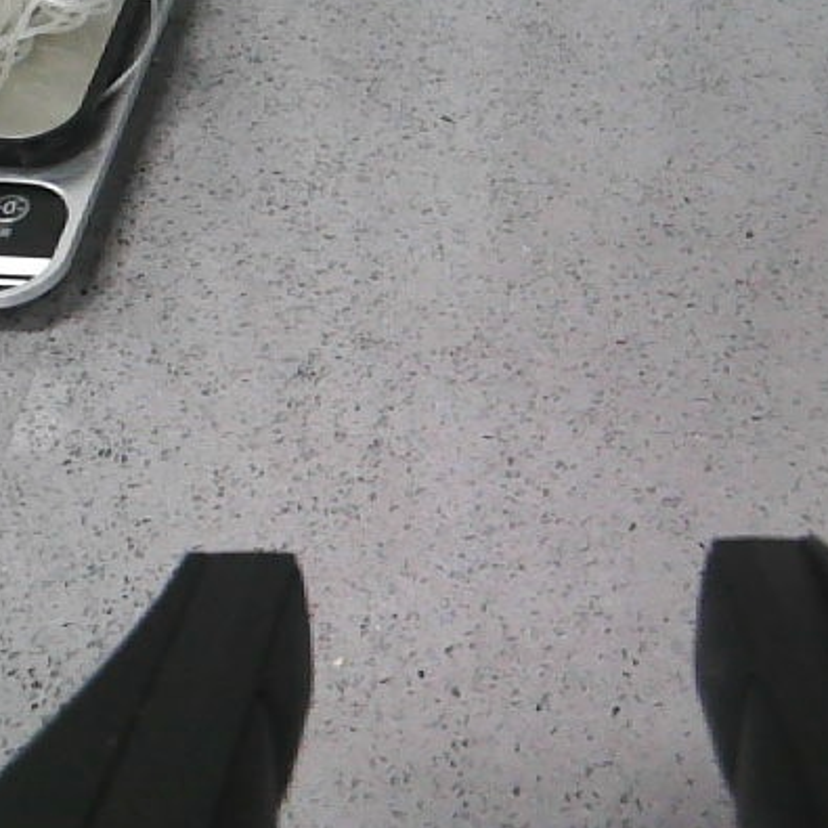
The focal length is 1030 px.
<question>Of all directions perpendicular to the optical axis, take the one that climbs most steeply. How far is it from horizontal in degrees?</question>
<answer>34</answer>
